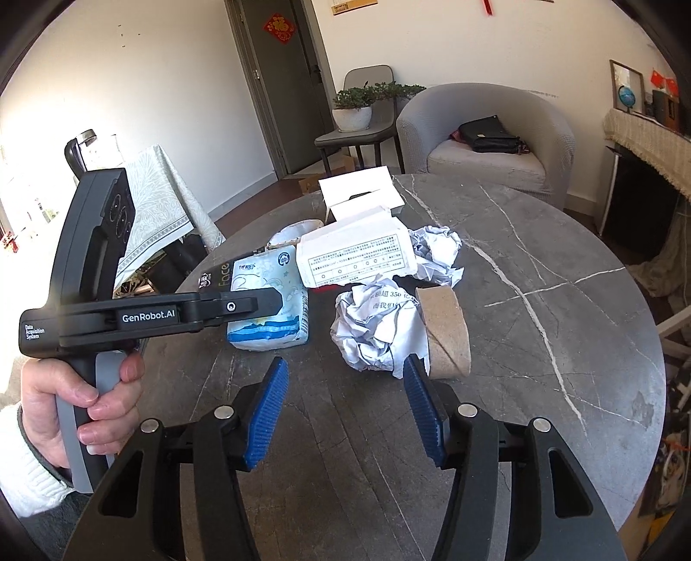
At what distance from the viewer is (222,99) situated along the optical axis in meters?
1.582

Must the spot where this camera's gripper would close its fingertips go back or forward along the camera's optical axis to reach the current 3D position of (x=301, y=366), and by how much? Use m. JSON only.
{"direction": "forward", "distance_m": 0.035}

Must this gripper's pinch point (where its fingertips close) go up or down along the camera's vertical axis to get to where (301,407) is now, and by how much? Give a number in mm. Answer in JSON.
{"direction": "down", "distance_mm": 31}

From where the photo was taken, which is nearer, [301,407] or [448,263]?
[301,407]

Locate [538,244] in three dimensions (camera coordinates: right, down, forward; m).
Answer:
(0.183, -0.044, 0.199)

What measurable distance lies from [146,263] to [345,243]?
1399mm

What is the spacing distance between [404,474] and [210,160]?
2.286 meters

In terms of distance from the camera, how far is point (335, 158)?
2504 mm

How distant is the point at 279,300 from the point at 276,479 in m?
0.111

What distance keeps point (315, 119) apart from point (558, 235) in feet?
9.192

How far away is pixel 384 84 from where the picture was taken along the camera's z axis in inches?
45.23

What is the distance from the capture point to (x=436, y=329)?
4.83 inches

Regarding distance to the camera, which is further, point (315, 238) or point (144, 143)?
point (144, 143)

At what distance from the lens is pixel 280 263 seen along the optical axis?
7.54 inches

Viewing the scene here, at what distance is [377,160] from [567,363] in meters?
1.316

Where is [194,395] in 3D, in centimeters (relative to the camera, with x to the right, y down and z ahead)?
(-11.0, 7.6, 15.9)

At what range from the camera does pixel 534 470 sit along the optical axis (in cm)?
4.6

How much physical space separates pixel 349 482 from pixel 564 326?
0.167 metres

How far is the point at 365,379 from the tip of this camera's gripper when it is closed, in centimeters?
2.6

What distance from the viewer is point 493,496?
0.134ft

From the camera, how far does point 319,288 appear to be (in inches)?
6.92

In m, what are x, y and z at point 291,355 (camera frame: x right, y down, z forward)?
(-0.036, 0.043, 0.172)

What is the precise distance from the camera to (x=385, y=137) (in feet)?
3.931

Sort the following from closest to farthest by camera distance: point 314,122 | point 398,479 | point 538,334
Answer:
point 398,479 → point 538,334 → point 314,122

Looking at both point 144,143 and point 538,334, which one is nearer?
point 538,334

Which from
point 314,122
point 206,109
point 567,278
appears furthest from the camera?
point 314,122

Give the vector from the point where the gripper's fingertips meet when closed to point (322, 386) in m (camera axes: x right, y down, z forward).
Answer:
(-0.014, 0.020, 0.021)
